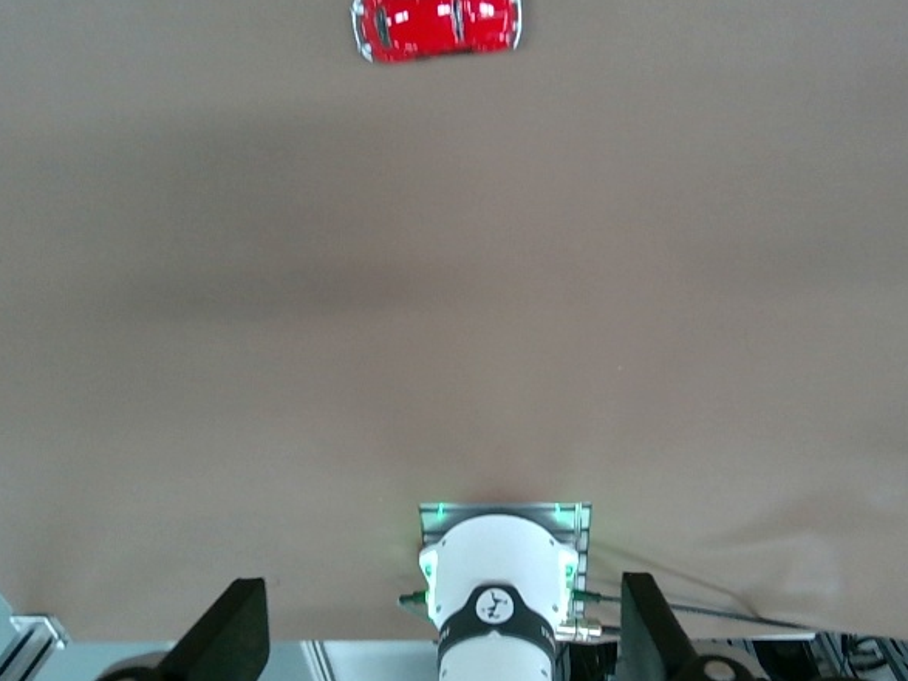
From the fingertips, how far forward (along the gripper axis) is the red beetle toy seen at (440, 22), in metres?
0.267
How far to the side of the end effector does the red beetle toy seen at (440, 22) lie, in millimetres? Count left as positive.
21
